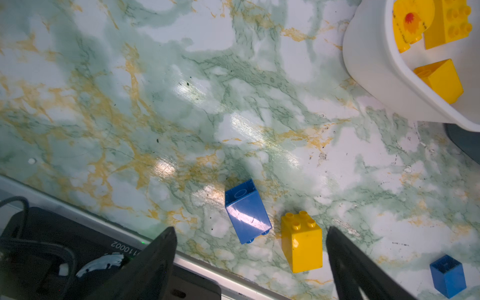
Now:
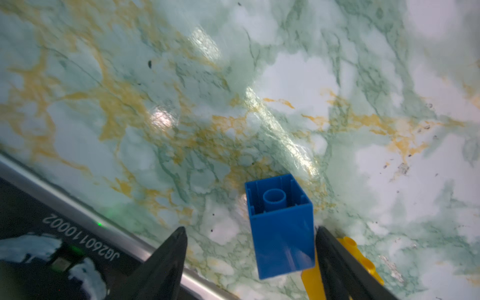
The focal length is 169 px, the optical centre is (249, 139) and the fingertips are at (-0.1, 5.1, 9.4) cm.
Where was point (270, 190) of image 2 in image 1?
[239, 191]
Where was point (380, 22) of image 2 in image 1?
[274, 84]
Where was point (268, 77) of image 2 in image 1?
[222, 129]
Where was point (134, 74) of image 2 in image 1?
[150, 148]
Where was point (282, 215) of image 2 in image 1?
[243, 201]
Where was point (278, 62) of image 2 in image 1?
[225, 120]
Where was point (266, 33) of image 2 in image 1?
[215, 108]
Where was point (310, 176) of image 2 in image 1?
[264, 177]
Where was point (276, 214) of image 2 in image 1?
[239, 201]
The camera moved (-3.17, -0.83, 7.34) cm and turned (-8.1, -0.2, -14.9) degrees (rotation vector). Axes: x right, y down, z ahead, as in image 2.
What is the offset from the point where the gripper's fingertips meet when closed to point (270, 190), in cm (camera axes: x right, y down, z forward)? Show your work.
In image 1: (239, 191)
Lens distortion: small
With the camera's turn undone = (239, 191) rotated by (8.1, 0.2, 14.9) degrees = (230, 162)
Disparity in x = 230 - 270 = -40 px
Pixels from centre = 230 - 249 = -19 px
Depth = (focal length * move right - pixels from centre * move ahead) / disparity = (169 * (-3.17) - (-19) * 7.34) / (-40) = (-535.73 - (-139.46)) / (-40) = -396.27 / (-40) = 9.9 cm
Right of the camera ~ 1.2 cm
Down from the camera ~ 2.8 cm
Offset = (right, down, depth) - fingertips = (1.2, 2.8, 9.9) - (-0.1, 5.1, 9.4) = (1.3, -2.3, 0.5) cm
Would the fingertips close on that exact spot? maybe
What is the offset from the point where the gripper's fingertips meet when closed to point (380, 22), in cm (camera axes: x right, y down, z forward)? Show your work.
In image 1: (274, 84)
Lens distortion: small
With the camera's turn undone = (274, 84) rotated by (8.1, 0.2, 14.9) degrees = (293, 65)
Disparity in x = 293 - 380 = -87 px
Pixels from centre = 293 - 249 = 44 px
Depth = (focal length * move right - pixels from centre * move ahead) / disparity = (169 * (-3.17) - 44 * 7.34) / (-87) = (-535.73 - 322.96) / (-87) = -858.69 / (-87) = 9.9 cm
Right of the camera ~ 7.6 cm
Down from the camera ~ -6.4 cm
Offset = (right, down, depth) - fingertips = (7.6, -6.4, 9.9) - (-0.1, 5.1, 9.4) = (7.7, -11.5, 0.5) cm
Would the fingertips close on that exact spot? no
